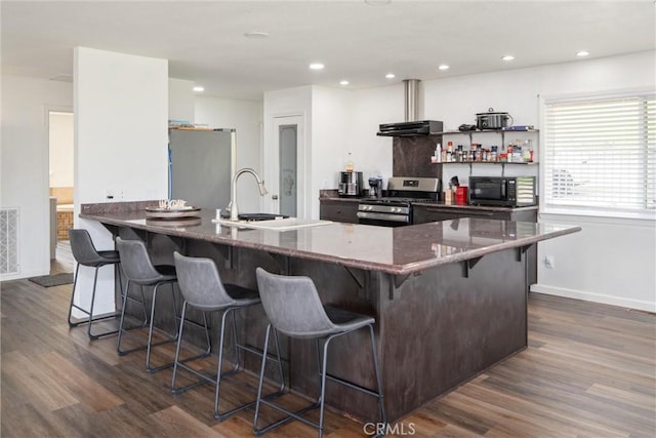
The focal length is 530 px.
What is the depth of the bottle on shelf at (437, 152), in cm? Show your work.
Opposite edges: (437, 143), (436, 163)
Actual size: about 23.3 cm
Size in pixels = sqrt((437 - 436)^2 + (163 - 143)^2) = 20 px
Depth = focal length * actual size / size in pixels = 530 * 23.3 / 20 = 617.5 cm
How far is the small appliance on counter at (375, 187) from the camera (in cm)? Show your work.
Opposite edges: (375, 176), (375, 197)
Actual size: about 27.7 cm
Size in pixels = 197 - 176 = 21 px
Depth = focal length * actual size / size in pixels = 530 * 27.7 / 21 = 699.1 cm
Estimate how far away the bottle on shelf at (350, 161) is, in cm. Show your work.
Opposite edges: (350, 151), (349, 172)
Actual size: about 27.3 cm
Size in pixels = sqrt((350 - 349)^2 + (172 - 151)^2) = 21 px
Depth = focal length * actual size / size in pixels = 530 * 27.3 / 21 = 689.0 cm
